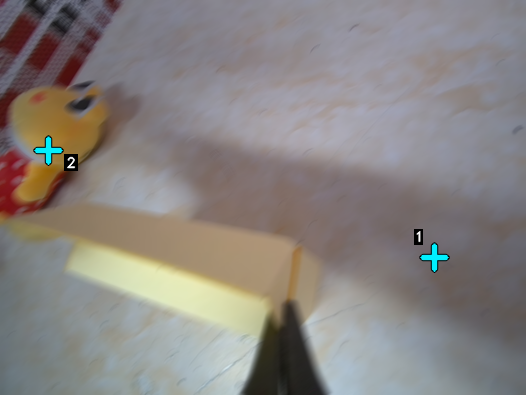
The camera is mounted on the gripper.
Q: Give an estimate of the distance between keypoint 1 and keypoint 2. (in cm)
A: ~42.6 cm
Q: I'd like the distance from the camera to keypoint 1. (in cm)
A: ~16.5 cm
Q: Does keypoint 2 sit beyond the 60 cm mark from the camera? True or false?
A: False
